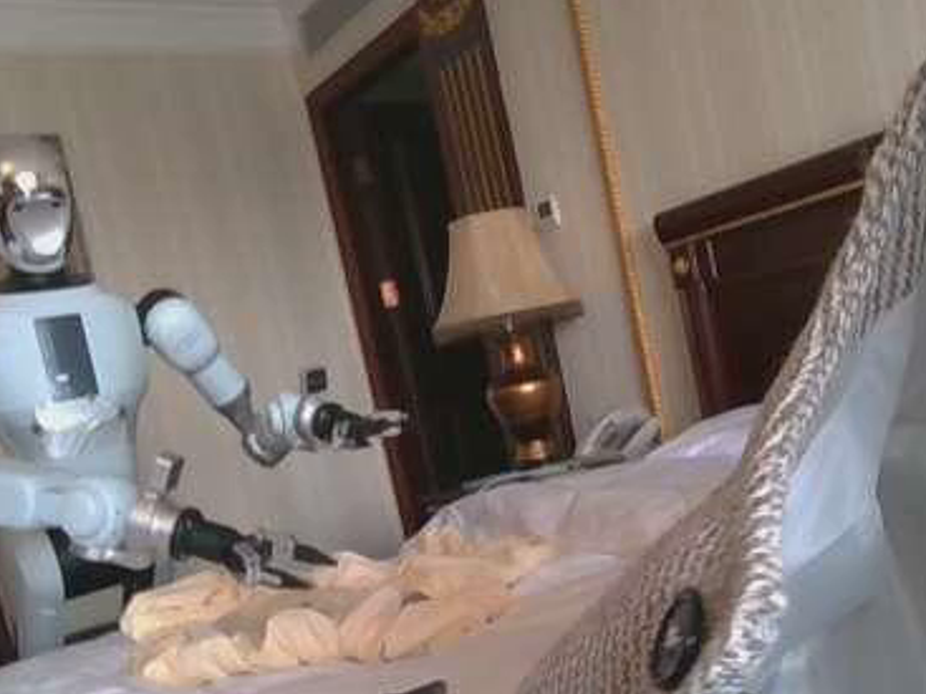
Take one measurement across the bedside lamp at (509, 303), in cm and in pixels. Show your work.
Actual size: about 57.0 cm
Edge pixels: (496, 414), (521, 211)
Size in the image = sqrt((521 - 496)^2 + (414 - 211)^2) = 205 px
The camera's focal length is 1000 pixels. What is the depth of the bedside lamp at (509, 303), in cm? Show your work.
Distance from the camera = focal length * actual size / size in the image = 1000 * 57.0 / 205 = 278.0 cm
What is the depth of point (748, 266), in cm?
235.5
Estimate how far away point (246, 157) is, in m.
3.780
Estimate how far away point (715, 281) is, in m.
2.445
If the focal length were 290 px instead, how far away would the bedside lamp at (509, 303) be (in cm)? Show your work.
Distance from the camera = focal length * actual size / size in the image = 290 * 57.0 / 205 = 80.6 cm
